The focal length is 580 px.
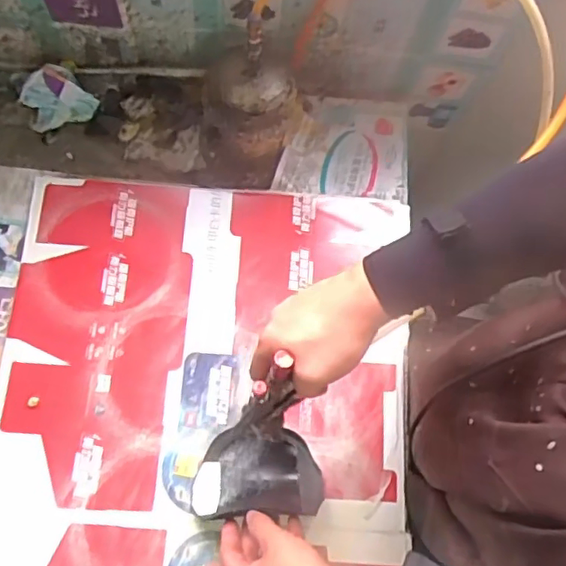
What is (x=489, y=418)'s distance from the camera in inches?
16.56

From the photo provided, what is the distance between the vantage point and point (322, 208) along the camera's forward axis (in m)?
0.75

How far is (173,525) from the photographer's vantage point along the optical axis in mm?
629

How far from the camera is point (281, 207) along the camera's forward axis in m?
0.74

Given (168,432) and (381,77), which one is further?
(381,77)

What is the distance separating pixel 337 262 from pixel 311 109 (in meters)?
0.22

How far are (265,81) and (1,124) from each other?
1.293 feet

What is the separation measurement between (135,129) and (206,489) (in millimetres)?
468

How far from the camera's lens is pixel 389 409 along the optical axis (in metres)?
0.67

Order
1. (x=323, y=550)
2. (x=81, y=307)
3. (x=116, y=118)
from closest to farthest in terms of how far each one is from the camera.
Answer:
1. (x=323, y=550)
2. (x=81, y=307)
3. (x=116, y=118)

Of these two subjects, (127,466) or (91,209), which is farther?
(91,209)

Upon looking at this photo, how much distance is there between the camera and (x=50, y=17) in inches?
28.85

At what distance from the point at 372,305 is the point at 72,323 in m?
0.42

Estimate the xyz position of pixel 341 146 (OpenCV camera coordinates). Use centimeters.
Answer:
(8.0, -18.5, 77.8)

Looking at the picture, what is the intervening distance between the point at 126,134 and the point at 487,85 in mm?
486

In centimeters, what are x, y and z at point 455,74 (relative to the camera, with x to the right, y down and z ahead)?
(23.0, -27.9, 77.0)

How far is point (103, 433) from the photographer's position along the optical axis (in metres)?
0.65

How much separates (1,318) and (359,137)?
516 mm

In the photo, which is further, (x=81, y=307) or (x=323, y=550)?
(x=81, y=307)

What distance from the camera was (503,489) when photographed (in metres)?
0.40

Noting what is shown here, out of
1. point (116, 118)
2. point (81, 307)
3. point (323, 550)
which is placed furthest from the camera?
point (116, 118)

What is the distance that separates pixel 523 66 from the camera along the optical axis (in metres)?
0.75

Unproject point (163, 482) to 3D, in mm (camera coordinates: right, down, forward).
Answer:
(-133, 222, 642)
